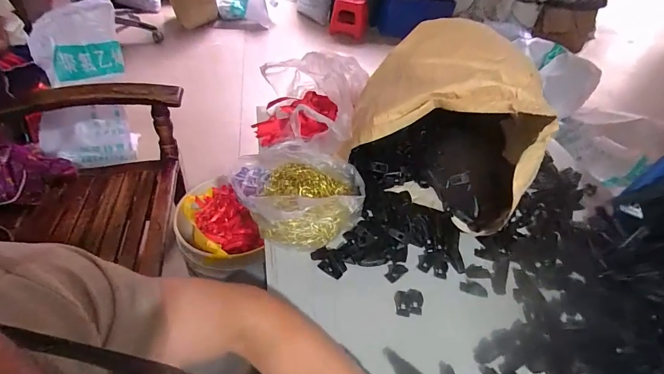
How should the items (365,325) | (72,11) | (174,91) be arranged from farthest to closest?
(72,11)
(174,91)
(365,325)

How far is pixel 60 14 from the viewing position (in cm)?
133.0

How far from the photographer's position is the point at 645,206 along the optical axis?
0.69 m

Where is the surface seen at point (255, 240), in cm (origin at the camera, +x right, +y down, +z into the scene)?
(-18.4, 12.9, 88.2)

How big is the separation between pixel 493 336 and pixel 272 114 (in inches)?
27.21

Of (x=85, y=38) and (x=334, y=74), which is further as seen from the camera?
(x=85, y=38)

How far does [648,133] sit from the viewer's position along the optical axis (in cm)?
179.8

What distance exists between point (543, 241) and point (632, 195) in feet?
0.68

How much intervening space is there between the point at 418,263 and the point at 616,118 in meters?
2.03

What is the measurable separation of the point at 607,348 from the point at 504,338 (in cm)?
15.2

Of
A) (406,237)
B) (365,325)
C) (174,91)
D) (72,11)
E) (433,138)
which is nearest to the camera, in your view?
(365,325)

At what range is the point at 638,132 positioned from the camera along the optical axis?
182.7cm

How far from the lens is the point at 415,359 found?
504 millimetres

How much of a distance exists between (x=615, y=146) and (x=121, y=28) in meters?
2.92

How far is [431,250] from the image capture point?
65.8 cm

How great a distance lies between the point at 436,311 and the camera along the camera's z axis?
1.864 feet

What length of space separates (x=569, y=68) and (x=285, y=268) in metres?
1.54

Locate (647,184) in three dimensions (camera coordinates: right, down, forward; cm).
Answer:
(61.7, -0.6, 71.3)

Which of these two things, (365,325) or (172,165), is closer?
(365,325)

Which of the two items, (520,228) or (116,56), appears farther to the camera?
(116,56)

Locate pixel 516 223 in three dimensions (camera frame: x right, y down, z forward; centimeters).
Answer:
(36.7, 7.2, 72.4)

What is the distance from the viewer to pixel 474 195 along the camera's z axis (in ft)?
2.26

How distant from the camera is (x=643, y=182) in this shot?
2.358ft
